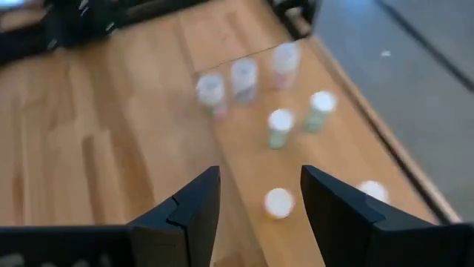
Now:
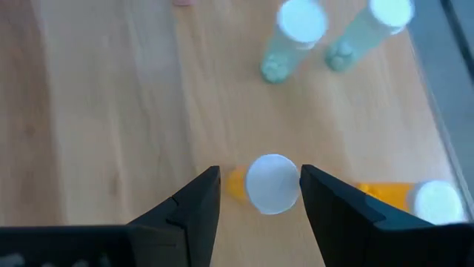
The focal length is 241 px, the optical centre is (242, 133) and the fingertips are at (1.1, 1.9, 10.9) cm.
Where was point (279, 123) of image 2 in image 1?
[285, 170]
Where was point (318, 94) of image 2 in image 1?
[305, 148]
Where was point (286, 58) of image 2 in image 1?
[279, 135]
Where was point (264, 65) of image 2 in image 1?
[269, 141]
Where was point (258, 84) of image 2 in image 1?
[268, 152]
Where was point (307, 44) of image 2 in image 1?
[286, 129]
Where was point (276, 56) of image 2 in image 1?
[274, 136]
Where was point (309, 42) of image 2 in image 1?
[287, 127]
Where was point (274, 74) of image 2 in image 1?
[276, 144]
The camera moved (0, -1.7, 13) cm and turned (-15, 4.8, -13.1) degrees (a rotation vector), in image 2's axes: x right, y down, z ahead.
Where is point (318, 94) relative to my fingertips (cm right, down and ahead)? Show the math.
Same point in image 1: (305, 148)
Lens distortion: small
Corrected for the turn = (305, 148) rotated by (15, -4.8, 13.1) degrees = (287, 97)
Disparity in x = 287 - 318 = -31 px
Pixels from centre = 287 - 242 = 45 px
Depth = (focal length * move right - pixels from centre * move ahead) / disparity = (241 * 0 - 45 * 13) / (-31) = (0 - 585) / (-31) = -585 / (-31) = 18.9 cm
Right of the camera = (x - centre x) * depth / focal length = (318 - 242) * 18.9 / 241 = 6.0 cm
Down from the camera = (y - centre y) * depth / focal length = (94 - 133) * 18.9 / 241 = -3.1 cm
Offset = (right, down, depth) - fingertips = (6.0, -3.1, 18.9) - (1.1, 1.9, 10.9) = (4.9, -5.0, 8.0) cm
Is that point where the fingertips would close? no
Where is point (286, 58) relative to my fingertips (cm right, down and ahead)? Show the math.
Same point in image 1: (279, 135)
Lens distortion: small
Corrected for the turn = (279, 135) rotated by (15, -4.8, 13.1) degrees = (265, 78)
Disparity in x = 265 - 286 = -21 px
Pixels from centre = 265 - 242 = 23 px
Depth = (focal length * move right - pixels from centre * move ahead) / disparity = (241 * 0 - 23 * 13) / (-21) = (0 - 299) / (-21) = -299 / (-21) = 14.2 cm
Right of the camera = (x - centre x) * depth / focal length = (286 - 242) * 14.2 / 241 = 2.6 cm
Down from the camera = (y - centre y) * depth / focal length = (58 - 133) * 14.2 / 241 = -4.4 cm
Offset = (right, down, depth) - fingertips = (2.6, -4.4, 14.2) - (1.1, 1.9, 10.9) = (1.5, -6.3, 3.3) cm
Is that point where the fingertips would close? no
